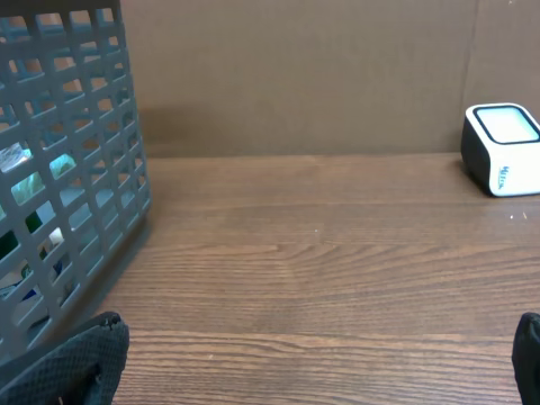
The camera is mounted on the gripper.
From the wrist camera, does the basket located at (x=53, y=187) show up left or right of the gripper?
Left
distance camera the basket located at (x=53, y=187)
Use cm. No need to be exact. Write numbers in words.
Twenty-six centimetres
